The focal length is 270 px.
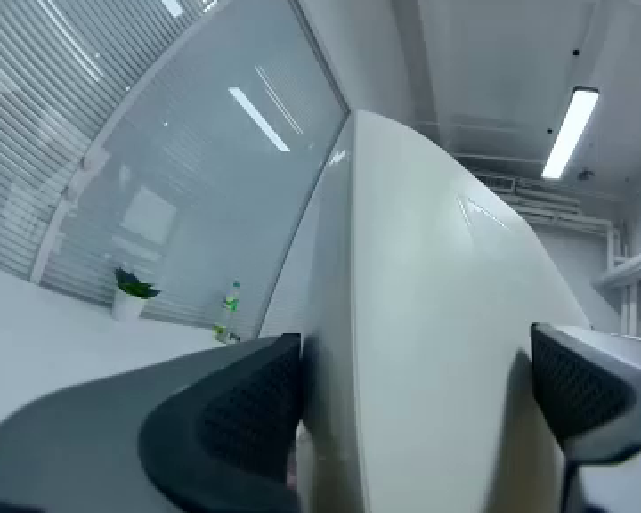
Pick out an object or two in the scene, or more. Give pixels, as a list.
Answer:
- panel [430, 342]

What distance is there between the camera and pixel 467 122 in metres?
2.459

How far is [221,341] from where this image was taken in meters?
1.141

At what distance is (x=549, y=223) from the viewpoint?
257.1 cm

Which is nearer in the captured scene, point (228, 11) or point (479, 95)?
point (228, 11)

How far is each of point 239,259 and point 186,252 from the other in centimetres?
29.1

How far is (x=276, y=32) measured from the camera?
106.9 cm

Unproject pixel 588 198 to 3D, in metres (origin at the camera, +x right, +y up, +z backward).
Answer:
(3.406, 0.594, -2.291)

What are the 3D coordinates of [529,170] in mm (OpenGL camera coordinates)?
(2636, 1036, -2607)

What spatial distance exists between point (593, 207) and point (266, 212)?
12.553 ft

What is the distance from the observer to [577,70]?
46.37 inches

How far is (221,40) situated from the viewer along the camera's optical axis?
0.896 m

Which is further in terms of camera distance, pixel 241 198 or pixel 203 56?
pixel 241 198

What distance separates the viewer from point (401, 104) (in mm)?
2444

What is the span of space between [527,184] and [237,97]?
333.9 cm

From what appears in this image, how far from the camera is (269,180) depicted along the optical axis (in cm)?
139.4

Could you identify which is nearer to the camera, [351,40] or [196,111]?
[196,111]

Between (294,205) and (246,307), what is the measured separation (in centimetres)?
61.1
